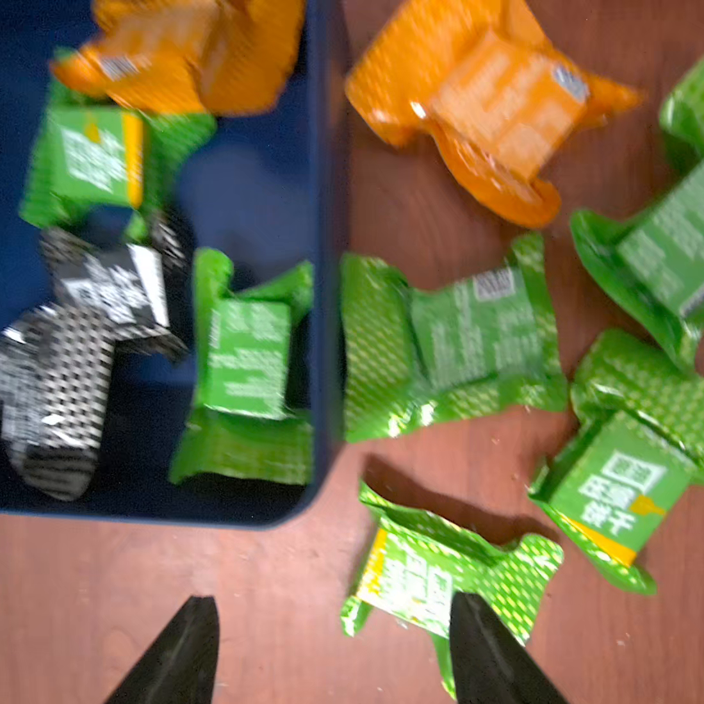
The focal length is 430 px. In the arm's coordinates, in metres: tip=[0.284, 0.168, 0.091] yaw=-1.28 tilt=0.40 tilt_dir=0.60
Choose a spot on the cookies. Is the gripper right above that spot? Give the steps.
Cookies: at (473, 339)
Where the gripper would land: (368, 503)
Offset right in the image ≈ 0.038 m
Offset up in the image ≈ 0.060 m
Image right, in the arm's axes = (cos(yaw), sin(yaw)) = (cos(-1.28), sin(-1.28)) = (0.287, -0.958)
Image up, in the arm's axes = (-sin(yaw), cos(yaw)) = (0.958, 0.287)
Move = offset right * image right + offset up * image up = 0.038 * (0.287, -0.958) + 0.060 * (0.958, 0.287) = (0.068, -0.019) m
Goal = tip + move = (0.284, 0.168) + (0.068, -0.019) = (0.352, 0.149) m
Length of the move = sqrt(0.068^2 + (-0.019)^2) = 0.071 m
Lined up (within 0.02 m)? 0.071 >= 0.02, so no
